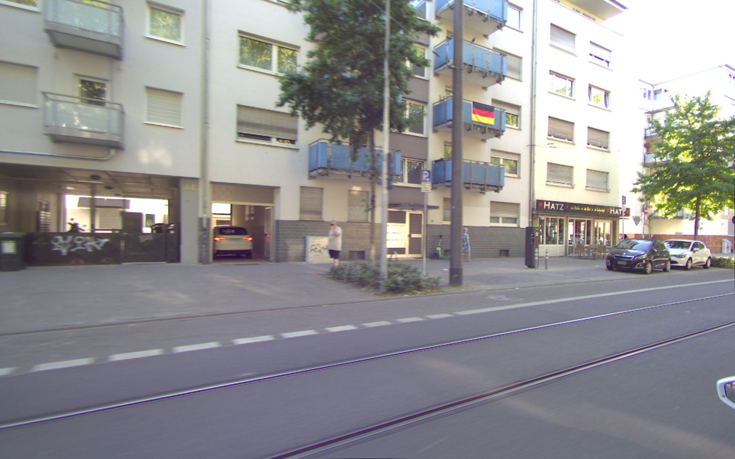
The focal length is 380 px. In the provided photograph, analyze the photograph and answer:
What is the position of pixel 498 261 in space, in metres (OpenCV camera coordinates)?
(6.10, 1.31, 17.88)

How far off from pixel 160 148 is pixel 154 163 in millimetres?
528

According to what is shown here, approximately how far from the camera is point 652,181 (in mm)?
23417

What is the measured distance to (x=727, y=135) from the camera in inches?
865

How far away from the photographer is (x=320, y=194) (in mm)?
16041

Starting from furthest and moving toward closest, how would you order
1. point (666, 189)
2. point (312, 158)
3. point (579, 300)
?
point (666, 189)
point (312, 158)
point (579, 300)

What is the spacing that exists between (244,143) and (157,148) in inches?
115

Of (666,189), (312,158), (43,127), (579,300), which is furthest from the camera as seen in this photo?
(666,189)

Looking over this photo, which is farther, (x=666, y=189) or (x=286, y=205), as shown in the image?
(x=666, y=189)

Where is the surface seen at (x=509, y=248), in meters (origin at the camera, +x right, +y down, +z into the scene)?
(8.09, 0.90, 21.91)

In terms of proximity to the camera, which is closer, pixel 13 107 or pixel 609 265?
pixel 13 107

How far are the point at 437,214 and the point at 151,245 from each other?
41.5 ft

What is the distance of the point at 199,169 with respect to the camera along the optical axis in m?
13.6

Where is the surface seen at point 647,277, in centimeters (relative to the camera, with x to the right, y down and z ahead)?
(1024, 161, 1394)

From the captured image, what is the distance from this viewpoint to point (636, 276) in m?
14.2

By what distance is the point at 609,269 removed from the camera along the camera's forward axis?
638 inches

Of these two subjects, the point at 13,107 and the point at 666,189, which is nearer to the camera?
the point at 13,107

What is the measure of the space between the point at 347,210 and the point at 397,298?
28.4 feet

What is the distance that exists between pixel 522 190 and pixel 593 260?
5315mm

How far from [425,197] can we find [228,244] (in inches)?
373

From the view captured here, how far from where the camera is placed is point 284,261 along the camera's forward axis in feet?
47.8

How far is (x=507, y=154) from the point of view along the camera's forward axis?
71.6ft

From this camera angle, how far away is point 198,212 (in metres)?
13.7
